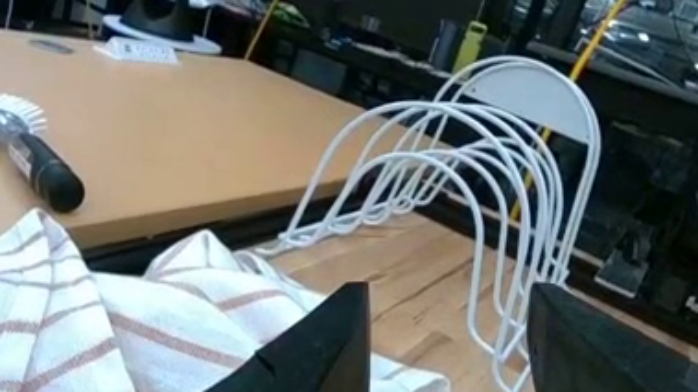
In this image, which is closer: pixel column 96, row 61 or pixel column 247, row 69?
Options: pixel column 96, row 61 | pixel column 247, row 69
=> pixel column 96, row 61
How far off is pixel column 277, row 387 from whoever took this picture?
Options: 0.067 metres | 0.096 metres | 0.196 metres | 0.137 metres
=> 0.067 metres
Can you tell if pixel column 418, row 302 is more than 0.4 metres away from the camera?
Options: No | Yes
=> Yes
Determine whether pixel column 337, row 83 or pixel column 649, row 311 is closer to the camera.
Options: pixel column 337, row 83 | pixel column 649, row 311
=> pixel column 649, row 311
